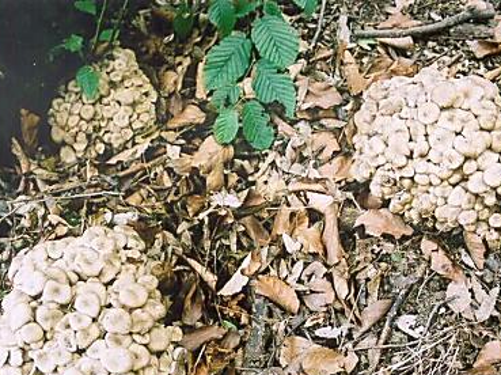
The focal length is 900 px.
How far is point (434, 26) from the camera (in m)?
1.091
